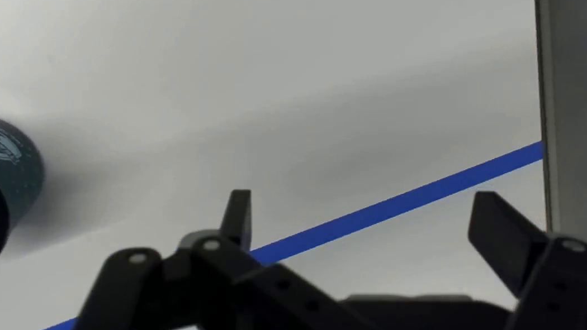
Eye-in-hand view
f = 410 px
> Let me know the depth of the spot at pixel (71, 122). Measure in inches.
13.6 inches.
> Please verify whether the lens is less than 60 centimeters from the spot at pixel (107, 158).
Yep.
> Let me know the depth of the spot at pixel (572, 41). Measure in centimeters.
109.3 centimeters.
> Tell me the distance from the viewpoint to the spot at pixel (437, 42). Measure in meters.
0.406 meters.
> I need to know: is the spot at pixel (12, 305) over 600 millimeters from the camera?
Nope.
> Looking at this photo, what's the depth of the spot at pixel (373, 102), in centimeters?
41.0 centimeters.
